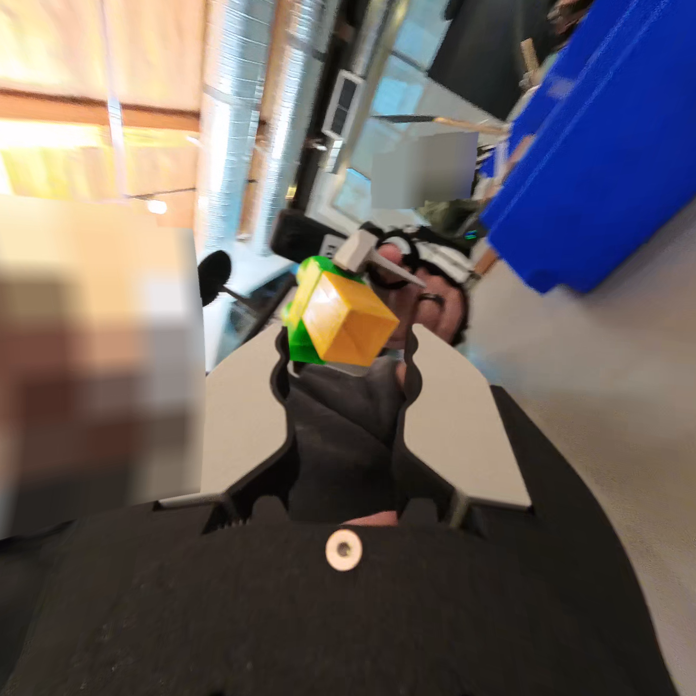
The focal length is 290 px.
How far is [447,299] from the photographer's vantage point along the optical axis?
0.25 metres

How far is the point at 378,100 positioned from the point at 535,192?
5.42 metres

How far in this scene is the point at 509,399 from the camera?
8.6 cm

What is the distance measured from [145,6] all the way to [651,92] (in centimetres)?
331.4

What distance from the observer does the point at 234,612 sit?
4.2cm

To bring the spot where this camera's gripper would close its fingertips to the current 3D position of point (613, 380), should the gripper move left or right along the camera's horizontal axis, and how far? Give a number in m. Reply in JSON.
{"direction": "right", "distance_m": 0.165}

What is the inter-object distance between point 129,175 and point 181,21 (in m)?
1.24

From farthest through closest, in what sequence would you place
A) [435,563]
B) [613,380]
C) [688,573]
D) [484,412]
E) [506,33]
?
[506,33] > [613,380] > [688,573] > [484,412] > [435,563]

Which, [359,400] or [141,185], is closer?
[359,400]

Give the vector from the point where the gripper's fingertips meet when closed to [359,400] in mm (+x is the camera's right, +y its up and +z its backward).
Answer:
(19, -92, -320)

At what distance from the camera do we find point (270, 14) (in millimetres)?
2198

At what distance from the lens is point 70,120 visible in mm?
1877

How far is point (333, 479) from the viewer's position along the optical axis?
371 millimetres

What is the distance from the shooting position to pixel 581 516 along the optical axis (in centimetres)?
5.8

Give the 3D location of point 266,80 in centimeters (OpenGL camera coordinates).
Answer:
(-87.6, 286.9, -313.0)

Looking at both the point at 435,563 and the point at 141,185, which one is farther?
the point at 141,185

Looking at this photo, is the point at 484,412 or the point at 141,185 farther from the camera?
the point at 141,185

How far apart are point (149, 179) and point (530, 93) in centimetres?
316.4

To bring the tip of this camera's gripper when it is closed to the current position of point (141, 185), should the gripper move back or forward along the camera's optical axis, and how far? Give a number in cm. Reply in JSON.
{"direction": "forward", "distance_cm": 263.7}

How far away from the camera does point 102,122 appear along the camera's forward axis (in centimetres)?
203.7

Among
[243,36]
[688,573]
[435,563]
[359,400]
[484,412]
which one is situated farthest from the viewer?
[243,36]

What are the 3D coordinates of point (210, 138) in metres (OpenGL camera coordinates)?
(-1.203, 1.829, -2.547)

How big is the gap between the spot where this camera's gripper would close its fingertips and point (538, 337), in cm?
24.3

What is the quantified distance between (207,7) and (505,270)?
11.533 ft

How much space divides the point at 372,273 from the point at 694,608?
219mm

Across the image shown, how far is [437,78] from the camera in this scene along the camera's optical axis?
3.03 m

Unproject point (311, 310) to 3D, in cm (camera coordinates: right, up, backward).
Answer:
(-2.0, 2.0, -15.8)
